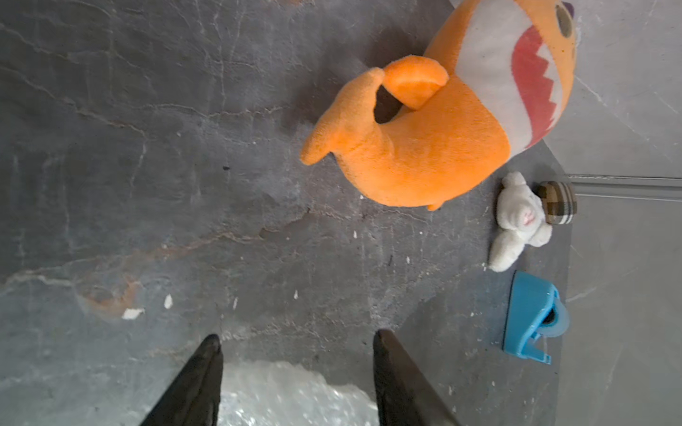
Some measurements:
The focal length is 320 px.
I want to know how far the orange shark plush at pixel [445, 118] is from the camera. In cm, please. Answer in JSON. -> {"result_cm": 19.2}
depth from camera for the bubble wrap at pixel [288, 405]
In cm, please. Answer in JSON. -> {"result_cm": 18.8}
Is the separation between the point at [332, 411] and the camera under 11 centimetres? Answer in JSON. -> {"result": false}
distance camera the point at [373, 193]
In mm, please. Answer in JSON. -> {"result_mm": 189}
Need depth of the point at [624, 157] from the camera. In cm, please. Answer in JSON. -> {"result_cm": 62.4}
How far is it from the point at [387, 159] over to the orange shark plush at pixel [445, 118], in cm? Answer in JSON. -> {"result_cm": 4.7}
